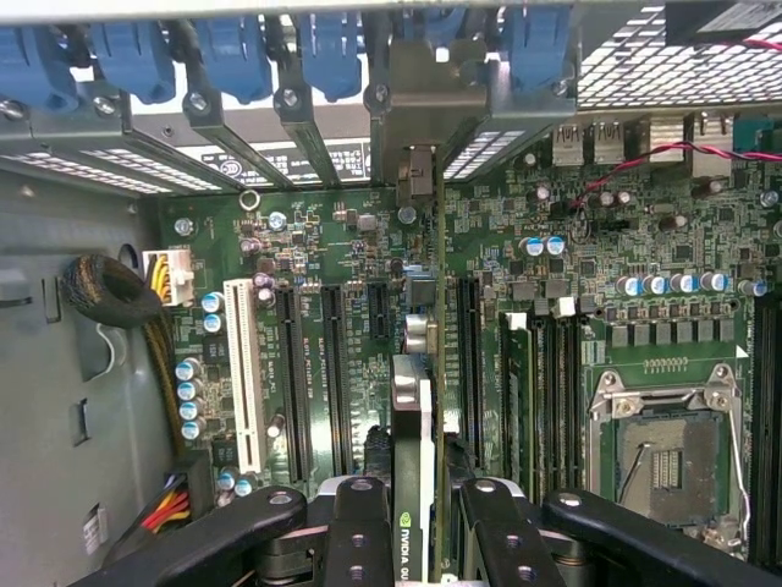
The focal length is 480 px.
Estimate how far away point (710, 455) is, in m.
0.233
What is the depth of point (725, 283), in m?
0.219
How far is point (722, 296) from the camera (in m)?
0.227
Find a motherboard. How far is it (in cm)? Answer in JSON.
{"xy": [601, 333], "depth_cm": 22.6}
